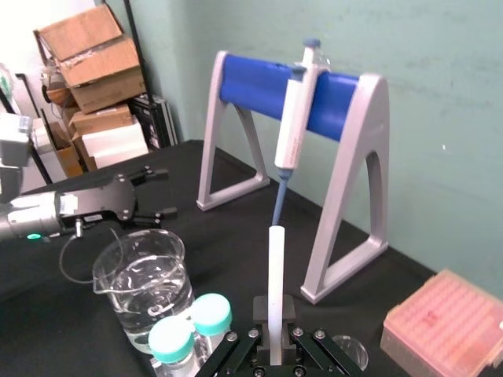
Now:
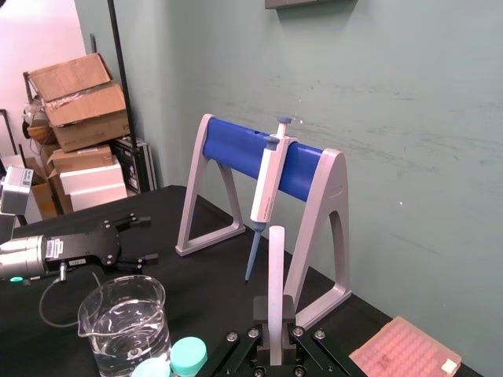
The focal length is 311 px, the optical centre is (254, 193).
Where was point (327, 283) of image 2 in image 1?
[361, 236]
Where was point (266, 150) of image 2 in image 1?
[290, 81]
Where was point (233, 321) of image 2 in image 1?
[260, 276]
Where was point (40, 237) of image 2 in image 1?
[52, 193]
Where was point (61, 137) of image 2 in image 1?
[79, 98]
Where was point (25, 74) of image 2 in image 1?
[35, 32]
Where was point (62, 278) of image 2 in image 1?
[79, 234]
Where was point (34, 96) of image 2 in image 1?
[48, 58]
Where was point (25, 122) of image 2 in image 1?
[44, 85]
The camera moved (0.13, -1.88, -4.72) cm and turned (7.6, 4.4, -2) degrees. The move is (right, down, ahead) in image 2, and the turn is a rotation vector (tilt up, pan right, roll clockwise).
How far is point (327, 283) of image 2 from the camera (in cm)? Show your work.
Match in image 1: (361, 236)
Lens distortion: small
With the camera's turn undone = (361, 236) rotated by (-7.6, -4.4, 2) degrees = (335, 281)
Shift in x = 335 - 327 = 8 px, too small to triangulate
Depth by eye ~ 54.8 cm
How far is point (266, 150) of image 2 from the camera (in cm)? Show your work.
Match in image 1: (290, 81)
Lens distortion: small
With the camera's turn undone = (290, 81) rotated by (-7.6, -4.4, 2) degrees = (268, 127)
Shift in y = 127 - 150 = -23 px
Pixels from centre = 127 - 193 = -66 px
Depth = (focal length * move down - pixels from centre * move ahead) / shift = (311 * (-1.88) - (-66) * (-4.72)) / (-23) = (-584.68 - 311.52) / (-23) = -896.2 / (-23) = 39.0 cm
